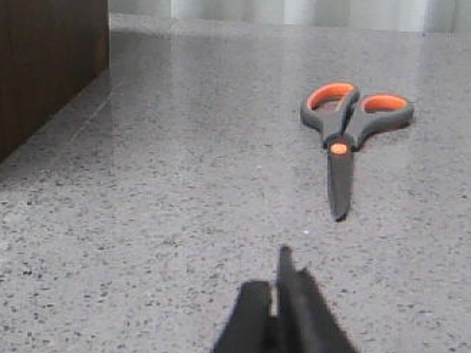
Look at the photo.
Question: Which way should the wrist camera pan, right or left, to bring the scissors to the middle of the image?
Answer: Right.

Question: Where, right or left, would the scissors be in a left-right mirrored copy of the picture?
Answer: Left.

